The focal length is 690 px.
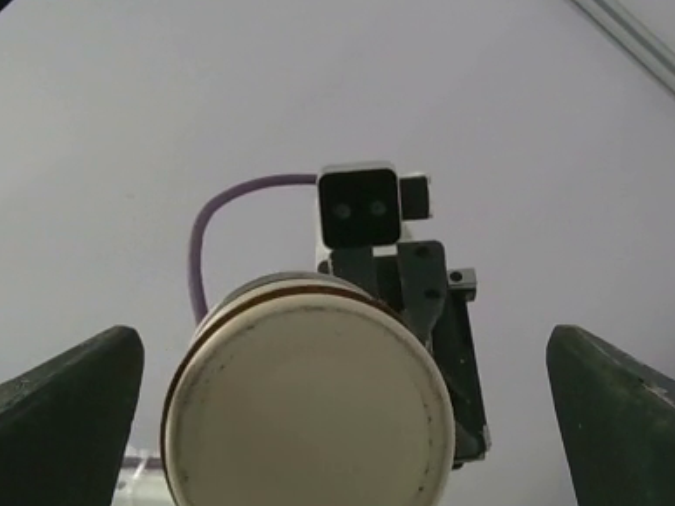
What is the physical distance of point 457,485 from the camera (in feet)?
2.740

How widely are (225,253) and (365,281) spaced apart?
0.569 metres

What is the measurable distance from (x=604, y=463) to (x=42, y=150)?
87.3cm

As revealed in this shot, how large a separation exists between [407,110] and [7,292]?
0.545m

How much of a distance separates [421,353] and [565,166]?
2.524 ft

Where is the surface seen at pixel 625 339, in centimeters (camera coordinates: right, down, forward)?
(36.1, 10.8, 84.4)

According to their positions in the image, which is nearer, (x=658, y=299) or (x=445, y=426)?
(x=445, y=426)

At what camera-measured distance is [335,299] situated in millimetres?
149

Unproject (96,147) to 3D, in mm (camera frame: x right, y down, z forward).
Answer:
(-301, -133, 865)

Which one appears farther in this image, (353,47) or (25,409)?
(353,47)

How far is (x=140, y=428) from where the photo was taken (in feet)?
2.749

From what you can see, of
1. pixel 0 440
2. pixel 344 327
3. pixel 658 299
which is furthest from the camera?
pixel 658 299

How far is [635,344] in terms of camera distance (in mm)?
844

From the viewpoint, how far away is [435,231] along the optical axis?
33.63 inches

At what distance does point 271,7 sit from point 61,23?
26.8 centimetres

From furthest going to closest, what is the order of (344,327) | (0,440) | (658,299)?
1. (658,299)
2. (344,327)
3. (0,440)

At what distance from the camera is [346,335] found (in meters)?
0.148

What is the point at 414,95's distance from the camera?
2.840ft

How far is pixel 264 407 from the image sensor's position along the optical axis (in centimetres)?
14.7

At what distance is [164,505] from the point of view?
0.439m

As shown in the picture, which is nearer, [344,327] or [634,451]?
[634,451]

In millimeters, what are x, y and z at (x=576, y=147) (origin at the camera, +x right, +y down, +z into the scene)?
(305, -135, 859)

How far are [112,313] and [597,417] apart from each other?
801mm
